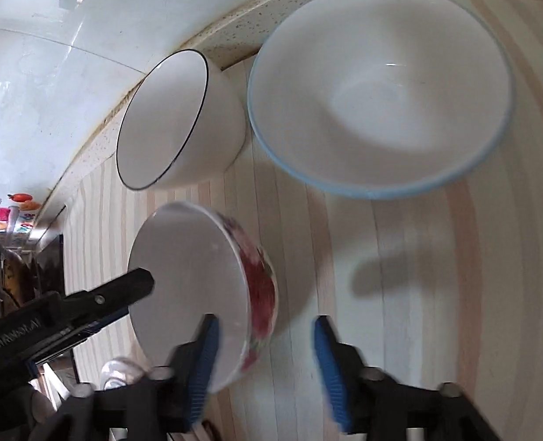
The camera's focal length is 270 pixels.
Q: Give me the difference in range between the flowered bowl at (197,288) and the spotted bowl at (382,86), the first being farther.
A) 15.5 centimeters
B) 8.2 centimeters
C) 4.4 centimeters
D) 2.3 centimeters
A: C
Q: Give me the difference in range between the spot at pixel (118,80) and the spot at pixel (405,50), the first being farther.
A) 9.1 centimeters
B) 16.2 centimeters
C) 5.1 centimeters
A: A
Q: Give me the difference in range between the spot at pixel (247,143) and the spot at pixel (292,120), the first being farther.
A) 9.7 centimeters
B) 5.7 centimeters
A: B
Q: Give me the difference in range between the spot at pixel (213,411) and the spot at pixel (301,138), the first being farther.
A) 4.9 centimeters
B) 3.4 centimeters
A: A
